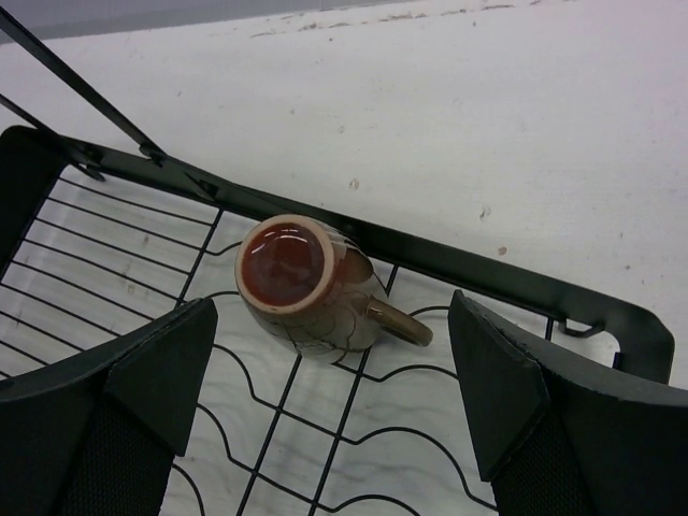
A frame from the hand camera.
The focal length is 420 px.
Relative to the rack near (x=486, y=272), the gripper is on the left.
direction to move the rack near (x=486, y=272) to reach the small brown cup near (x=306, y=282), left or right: left
